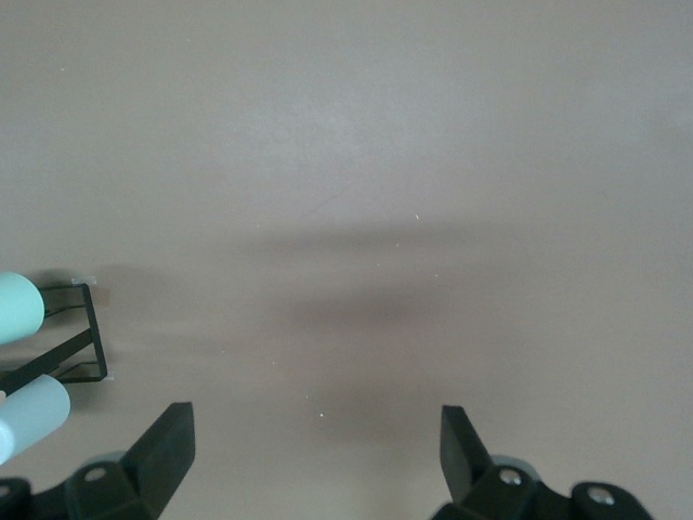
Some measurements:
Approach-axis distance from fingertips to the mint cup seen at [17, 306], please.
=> 0.27 m.
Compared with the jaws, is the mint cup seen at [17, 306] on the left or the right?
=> Left.
